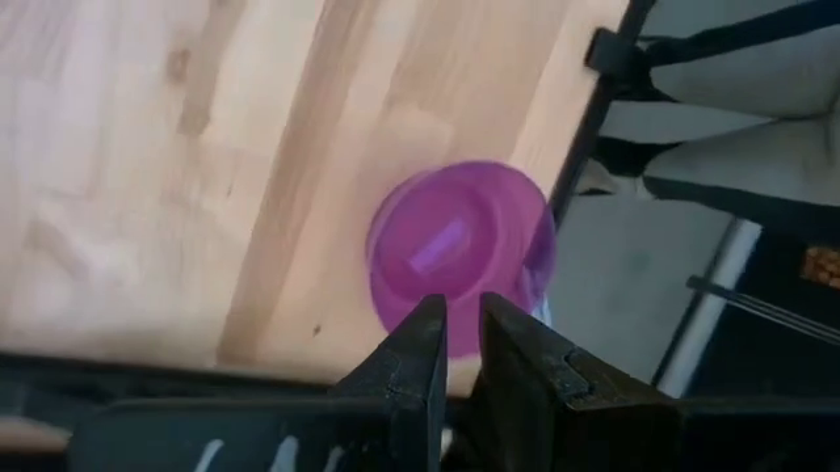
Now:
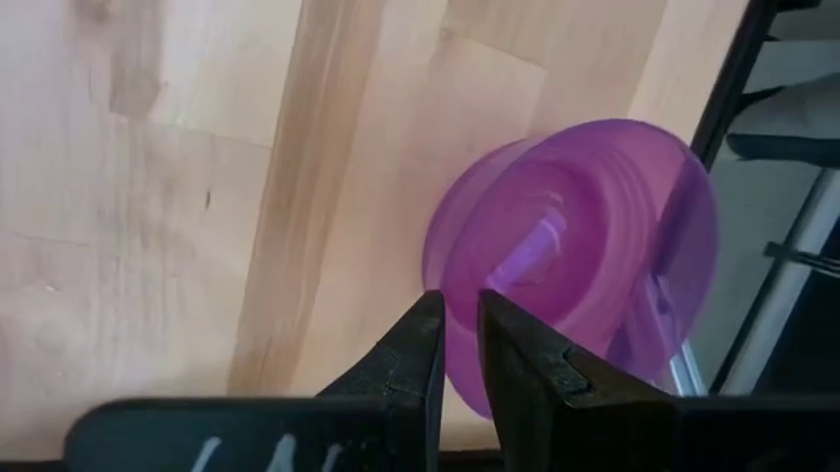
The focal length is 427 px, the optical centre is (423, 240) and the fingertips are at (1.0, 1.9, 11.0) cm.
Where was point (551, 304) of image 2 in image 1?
[455, 281]
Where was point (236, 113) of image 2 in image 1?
[253, 139]
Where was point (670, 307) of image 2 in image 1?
[539, 291]
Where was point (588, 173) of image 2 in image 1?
[479, 195]
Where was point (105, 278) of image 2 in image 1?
[157, 237]
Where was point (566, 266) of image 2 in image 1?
[468, 258]
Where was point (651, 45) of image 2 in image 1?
[525, 118]
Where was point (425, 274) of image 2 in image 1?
[367, 254]
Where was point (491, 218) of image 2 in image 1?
[414, 218]
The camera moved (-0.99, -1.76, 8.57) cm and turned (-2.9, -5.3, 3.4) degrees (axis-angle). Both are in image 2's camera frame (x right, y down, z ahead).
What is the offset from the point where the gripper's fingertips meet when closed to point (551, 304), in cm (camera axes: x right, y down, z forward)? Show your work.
Match in image 1: (455, 281)
Lens distortion: small
Without the rotation = (455, 281) rotated by (2.9, 5.3, -3.4) degrees = (497, 256)
Parallax in x = 497 − 551 = -54 px
Pixels from centre = 497 − 423 = 74 px
Depth = (focal length × move right − pixels from centre × move ahead) / parallax = (427 × (-0.99) − 74 × 8.57) / (-54) = (-422.73 − 634.18) / (-54) = -1056.91 / (-54) = 19.6 cm
Right of the camera = (x − centre x) × depth / focal length = (551 − 423) × 19.6 / 427 = 5.9 cm
Down from the camera = (y − centre y) × depth / focal length = (304 − 240) × 19.6 / 427 = 2.9 cm
Offset = (right, down, depth) − fingertips = (5.9, 2.9, 19.6) − (1.0, 1.9, 11.0) = (4.9, 1.0, 8.6) cm
Between the fingers? no
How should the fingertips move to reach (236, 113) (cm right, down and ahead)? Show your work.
Match in image 1: (253, 139)
Lens distortion: small
Without the rotation = (253, 139) rotated by (2.9, 5.3, -3.4) degrees = (289, 129)
Parallax in x = 289 − 236 = 53 px
Pixels from centre = 289 − 423 = -134 px
Depth = (focal length × move right − pixels from centre × move ahead) / parallax = (427 × (-0.99) − (-134) × 8.57) / 53 = (-422.73 − (-1148.38)) / 53 = 725.65 / 53 = 13.7 cm
Right of the camera = (x − centre x) × depth / focal length = (236 − 423) × 13.7 / 427 = -6.0 cm
Down from the camera = (y − centre y) × depth / focal length = (113 − 240) × 13.7 / 427 = -4.1 cm
Offset = (right, down, depth) − fingertips = (-6.0, -4.1, 13.7) − (1.0, 1.9, 11.0) = (-7.0, -6.0, 2.7) cm
Between the fingers? no
